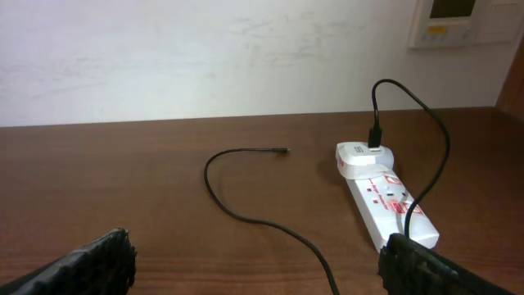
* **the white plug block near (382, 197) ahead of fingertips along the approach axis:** 20.0 cm
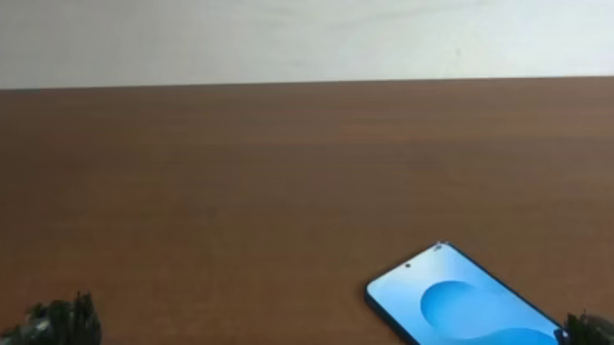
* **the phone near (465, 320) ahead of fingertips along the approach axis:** 15.7 cm
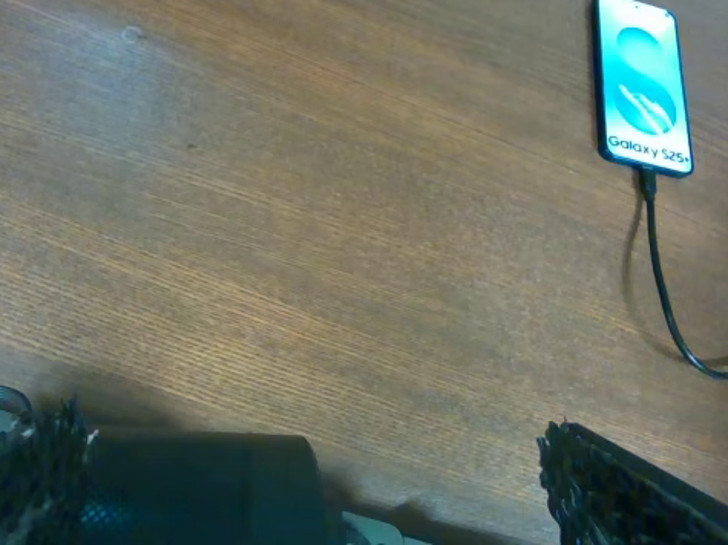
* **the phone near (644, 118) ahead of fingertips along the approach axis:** 32.1 cm
